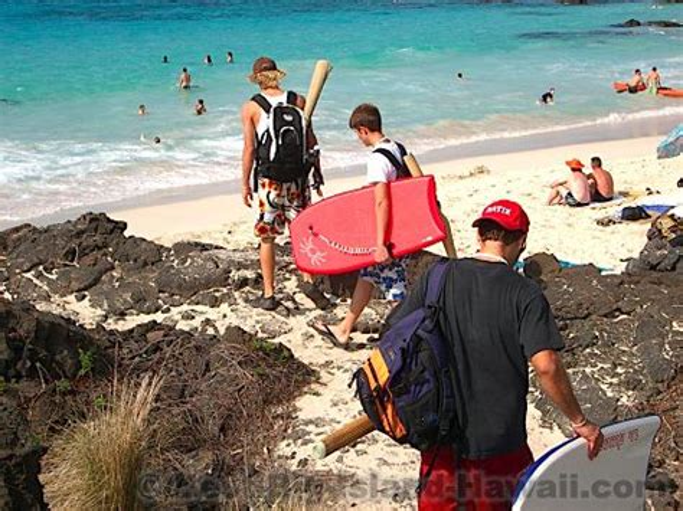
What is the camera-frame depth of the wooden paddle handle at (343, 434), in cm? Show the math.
Edges: (313, 455), (371, 422)
Actual size parallel to the image plane ~ 24.2 cm
Size in pixels = sqrt((371 - 313)**2 + (455 - 422)**2) = 67 px
Focal length ~ 960 px
Depth = focal length * actual size / size in pixels = 960 * 24.2 / 67 = 346.7 cm
